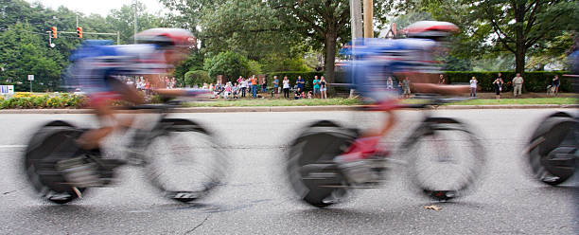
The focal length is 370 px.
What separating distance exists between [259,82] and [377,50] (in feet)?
94.5

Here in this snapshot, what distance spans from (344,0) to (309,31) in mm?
5002

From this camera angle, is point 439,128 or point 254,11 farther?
point 254,11

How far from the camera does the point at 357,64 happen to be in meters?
3.33

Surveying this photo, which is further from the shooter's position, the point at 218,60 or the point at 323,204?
the point at 218,60

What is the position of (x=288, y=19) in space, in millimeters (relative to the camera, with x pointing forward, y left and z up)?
(22594, 87, 5982)

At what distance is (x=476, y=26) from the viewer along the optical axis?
80.3 feet

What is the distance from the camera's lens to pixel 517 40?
24125 millimetres

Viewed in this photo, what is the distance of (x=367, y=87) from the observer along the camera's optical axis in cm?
325

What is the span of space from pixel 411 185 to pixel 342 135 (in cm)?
85

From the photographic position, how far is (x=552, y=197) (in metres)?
3.46

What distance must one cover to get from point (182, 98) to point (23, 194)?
1970 mm

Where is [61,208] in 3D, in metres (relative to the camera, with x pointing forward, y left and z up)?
(3.28, 2.03, -0.81)

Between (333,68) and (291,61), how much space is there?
13.3 metres

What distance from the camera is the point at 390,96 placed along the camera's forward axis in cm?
324

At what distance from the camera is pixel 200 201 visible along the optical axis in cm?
343

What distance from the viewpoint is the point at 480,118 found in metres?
9.85

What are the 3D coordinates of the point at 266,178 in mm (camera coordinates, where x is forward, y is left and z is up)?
(4250, 266, -701)

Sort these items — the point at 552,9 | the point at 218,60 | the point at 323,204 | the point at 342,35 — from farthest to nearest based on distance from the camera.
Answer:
the point at 218,60
the point at 342,35
the point at 552,9
the point at 323,204

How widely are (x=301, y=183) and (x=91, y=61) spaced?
2.09 m

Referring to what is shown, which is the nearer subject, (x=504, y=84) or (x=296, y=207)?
(x=296, y=207)

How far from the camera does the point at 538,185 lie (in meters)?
3.79

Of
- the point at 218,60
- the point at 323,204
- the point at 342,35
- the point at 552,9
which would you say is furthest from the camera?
the point at 218,60
